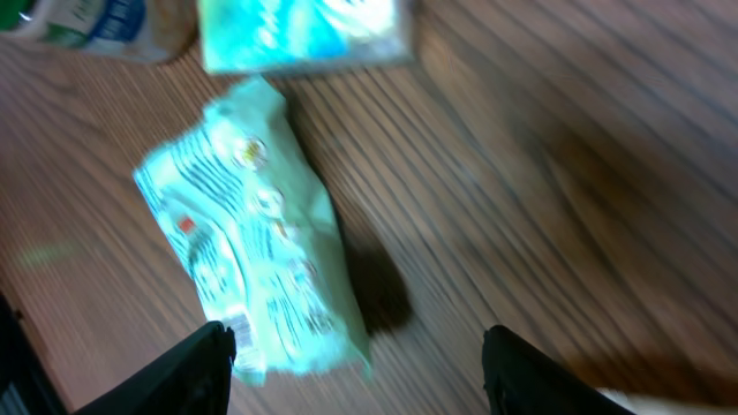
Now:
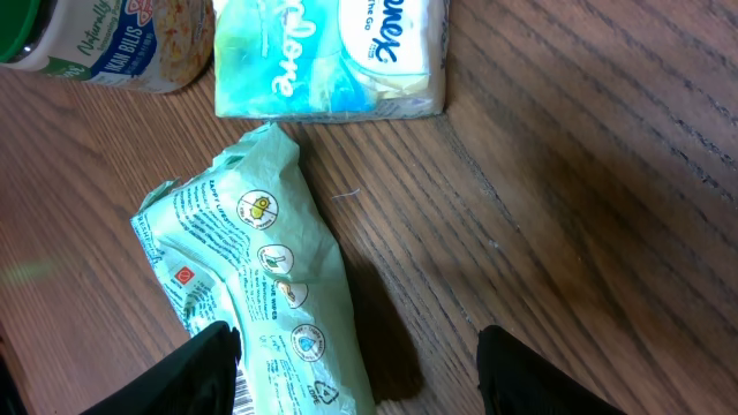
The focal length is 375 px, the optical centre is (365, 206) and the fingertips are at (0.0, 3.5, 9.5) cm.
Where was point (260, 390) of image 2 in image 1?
[261, 327]
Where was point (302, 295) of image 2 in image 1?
[295, 235]
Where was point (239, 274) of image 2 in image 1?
[236, 222]
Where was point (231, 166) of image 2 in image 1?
[222, 116]
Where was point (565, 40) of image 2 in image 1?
out of view
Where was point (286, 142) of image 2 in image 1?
[273, 93]
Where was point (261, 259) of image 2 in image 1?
[255, 204]
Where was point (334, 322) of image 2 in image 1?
[327, 260]
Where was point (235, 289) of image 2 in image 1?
[234, 237]
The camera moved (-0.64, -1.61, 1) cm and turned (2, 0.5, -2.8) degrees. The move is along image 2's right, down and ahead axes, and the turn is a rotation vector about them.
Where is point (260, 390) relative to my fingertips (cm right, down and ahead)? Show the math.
In image 1: (261, 327)
Lens distortion: small
Without the rotation = (261, 327) rotated by (-2, -0.5, 2.8) degrees = (250, 337)
Parallax in y = 337 - 390 = -53 px
Pixels from centre = 337 - 206 = 131 px
Depth = (focal length * move down - pixels from centre * move ahead) / parallax = (375 * (-1.61) - 131 * 1) / (-53) = (-603.75 - 131) / (-53) = -734.75 / (-53) = 13.9 cm
Right of the camera = (x - centre x) * depth / focal length = (260 - 365) * 13.9 / 375 = -3.9 cm
Down from the camera = (y - centre y) * depth / focal length = (390 - 206) * 13.9 / 375 = 6.8 cm
From the fingertips = (right, down, depth) - fingertips = (-3.9, 6.8, 13.9) - (0.0, 3.5, 9.5) = (-3.9, 3.3, 4.4) cm
Between the fingers? no
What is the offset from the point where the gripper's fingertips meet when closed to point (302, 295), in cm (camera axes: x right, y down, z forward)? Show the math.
In image 1: (295, 235)
Lens distortion: small
Without the rotation = (295, 235) rotated by (-2, -0.5, 2.8) degrees = (290, 245)
Parallax in y = 245 - 295 = -50 px
Pixels from centre = 245 - 206 = 39 px
Depth = (focal length * move down - pixels from centre * move ahead) / parallax = (375 * (-1.61) - 39 * 1) / (-50) = (-603.75 - 39) / (-50) = -642.75 / (-50) = 12.9 cm
Right of the camera = (x - centre x) * depth / focal length = (302 - 365) * 12.9 / 375 = -2.2 cm
Down from the camera = (y - centre y) * depth / focal length = (295 - 206) * 12.9 / 375 = 3.1 cm
From the fingertips = (right, down, depth) - fingertips = (-2.2, 3.1, 12.9) - (0.0, 3.5, 9.5) = (-2.2, -0.4, 3.4) cm
Between the fingers? no
